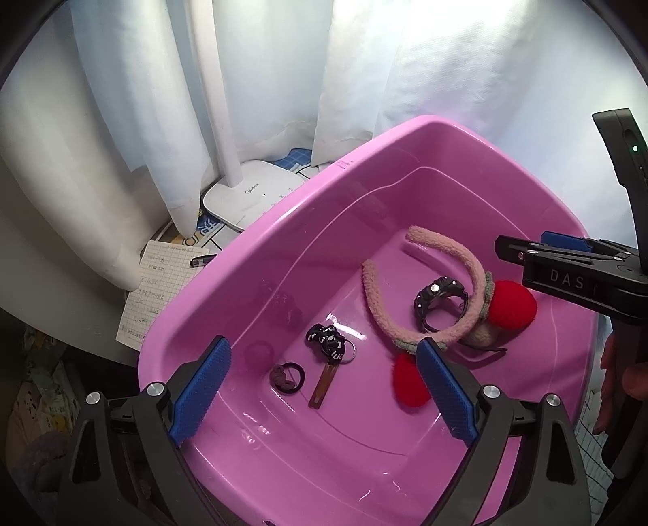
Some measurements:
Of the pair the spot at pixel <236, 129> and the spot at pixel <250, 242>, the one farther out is the spot at pixel <236, 129>.
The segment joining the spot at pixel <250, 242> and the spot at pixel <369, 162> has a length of 4.2 inches.
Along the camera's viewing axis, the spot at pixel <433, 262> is 13.4 inches out.
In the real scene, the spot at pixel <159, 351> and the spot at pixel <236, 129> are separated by 13.0 inches, point to point.
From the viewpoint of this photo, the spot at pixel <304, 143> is 17.2 inches away.
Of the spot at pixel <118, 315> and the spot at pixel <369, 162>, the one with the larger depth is the spot at pixel <118, 315>.
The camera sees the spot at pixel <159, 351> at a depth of 3.8 inches.
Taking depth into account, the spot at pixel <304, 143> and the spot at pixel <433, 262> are 12.8 inches apart.
